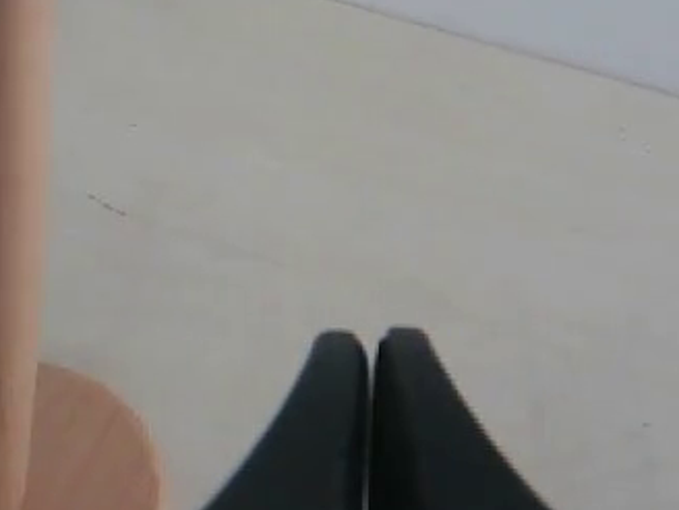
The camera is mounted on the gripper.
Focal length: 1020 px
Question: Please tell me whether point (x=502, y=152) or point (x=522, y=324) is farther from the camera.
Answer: point (x=502, y=152)

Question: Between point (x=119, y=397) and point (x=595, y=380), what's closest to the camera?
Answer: point (x=119, y=397)

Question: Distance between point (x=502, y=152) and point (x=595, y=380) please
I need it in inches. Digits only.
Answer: 6.7

